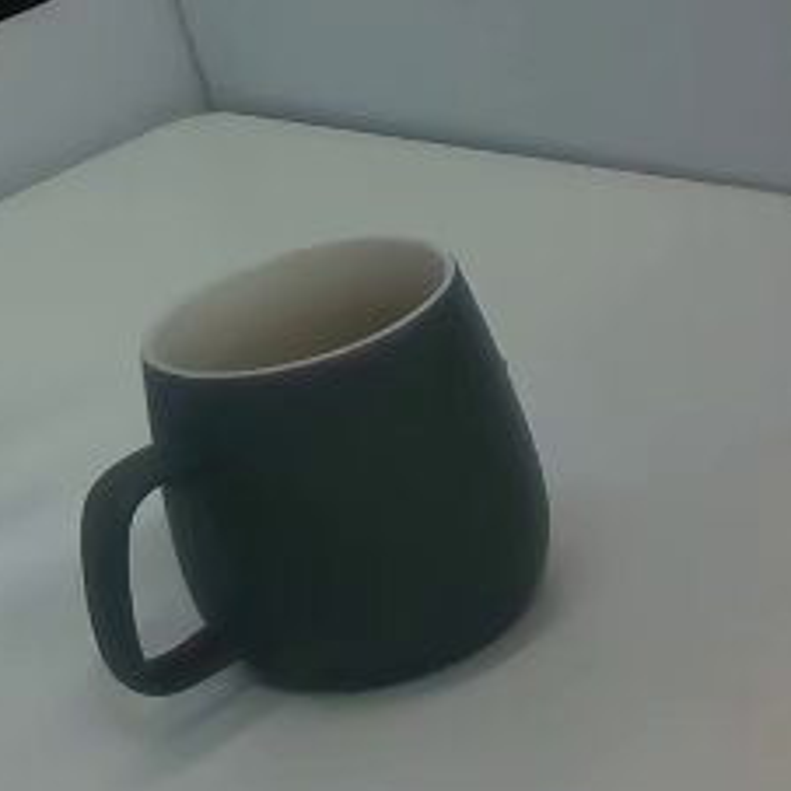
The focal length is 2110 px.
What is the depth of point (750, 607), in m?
0.49
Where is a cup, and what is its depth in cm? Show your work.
Location: (341, 467)
Opposite edges: (81, 520), (527, 431)
Size in pixels = √((527 - 81)² + (520 - 431)²) = 455 px
Physical size ≈ 10.9 cm
Distance from the camera = focal length × physical size / size in pixels = 2110 × 10.9 / 455 = 50.5 cm
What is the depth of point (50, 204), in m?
0.96
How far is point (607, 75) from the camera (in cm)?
76.3
